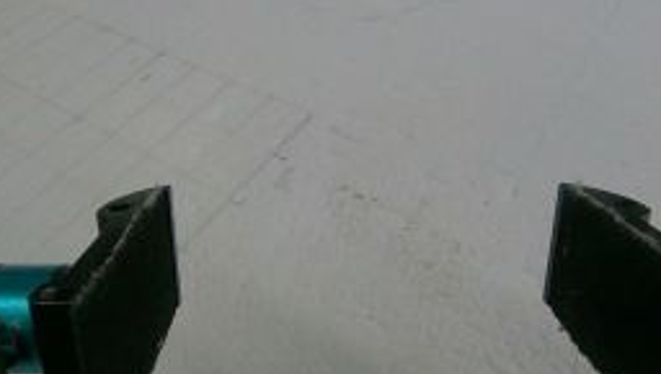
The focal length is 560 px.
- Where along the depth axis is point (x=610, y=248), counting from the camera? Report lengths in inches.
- About 3.4in.
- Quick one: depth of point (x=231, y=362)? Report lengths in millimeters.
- About 147mm.
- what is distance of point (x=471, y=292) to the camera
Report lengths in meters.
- About 0.159m.
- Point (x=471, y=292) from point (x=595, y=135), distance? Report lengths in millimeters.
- About 81mm.
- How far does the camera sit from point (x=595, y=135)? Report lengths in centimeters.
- About 19.9cm.
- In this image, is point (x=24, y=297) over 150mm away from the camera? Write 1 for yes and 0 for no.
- 0
